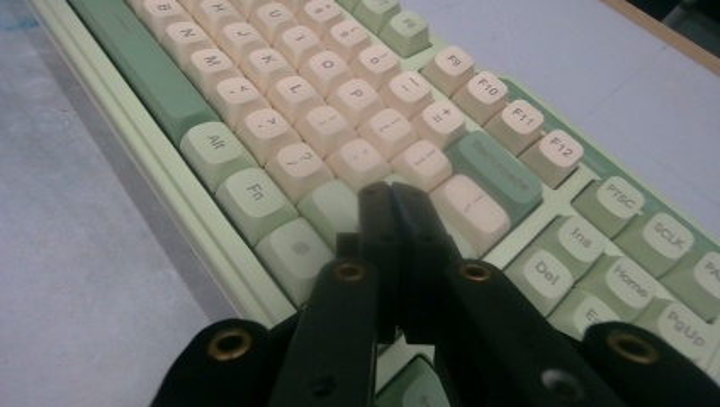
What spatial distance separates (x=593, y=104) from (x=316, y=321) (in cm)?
24.6

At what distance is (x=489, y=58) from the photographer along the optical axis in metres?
0.23

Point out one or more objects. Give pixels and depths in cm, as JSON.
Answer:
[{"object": "keyboard", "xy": [281, 94], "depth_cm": 13.8}]

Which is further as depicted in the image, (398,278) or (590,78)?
(590,78)

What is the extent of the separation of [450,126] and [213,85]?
9.0 centimetres

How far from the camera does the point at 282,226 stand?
110 millimetres

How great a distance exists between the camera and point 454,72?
15.5 centimetres

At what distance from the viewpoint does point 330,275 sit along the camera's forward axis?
72 mm

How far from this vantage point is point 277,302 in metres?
0.10

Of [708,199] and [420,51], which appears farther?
[708,199]

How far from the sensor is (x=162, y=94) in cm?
12.9

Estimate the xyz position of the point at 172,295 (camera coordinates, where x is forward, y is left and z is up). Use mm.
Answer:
(120, 61, -30)

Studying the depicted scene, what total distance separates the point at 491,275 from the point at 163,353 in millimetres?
99

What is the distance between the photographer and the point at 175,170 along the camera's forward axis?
12.2 cm

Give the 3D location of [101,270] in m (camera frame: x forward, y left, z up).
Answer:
(0.120, 0.084, -0.022)

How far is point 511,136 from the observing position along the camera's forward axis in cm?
14.5

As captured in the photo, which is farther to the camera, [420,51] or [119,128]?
[420,51]

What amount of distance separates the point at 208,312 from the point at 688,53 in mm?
432
